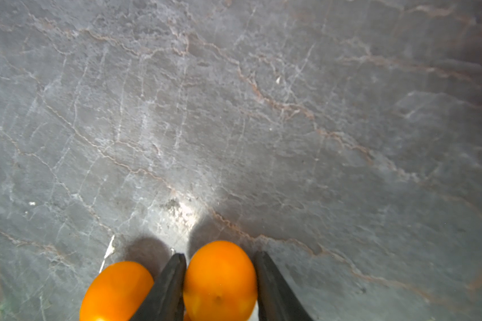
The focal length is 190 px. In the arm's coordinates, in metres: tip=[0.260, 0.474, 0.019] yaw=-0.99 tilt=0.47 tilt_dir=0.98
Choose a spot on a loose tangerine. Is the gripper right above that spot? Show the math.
Loose tangerine: at (220, 284)
Going straight down, the gripper lands at: (221, 262)
Offset right in the image ≈ 0.004 m
Offset up in the image ≈ 0.004 m
Image right, in the arm's axes = (cos(yaw), sin(yaw)) = (cos(-0.99), sin(-0.99)) = (0.549, -0.836)
Image up, in the arm's axes = (-sin(yaw), cos(yaw)) = (0.836, 0.549)
Move = offset right × image right + offset up × image up = 0.004 × (0.549, -0.836) + 0.004 × (0.836, 0.549) = (0.006, -0.001) m
Goal = tip + move = (0.260, 0.474) + (0.006, -0.001) = (0.266, 0.473) m
Length of the move = √(0.006² + (-0.001)²) = 0.006 m
Lined up (within 0.02 m)? 0.006 < 0.02, so yes
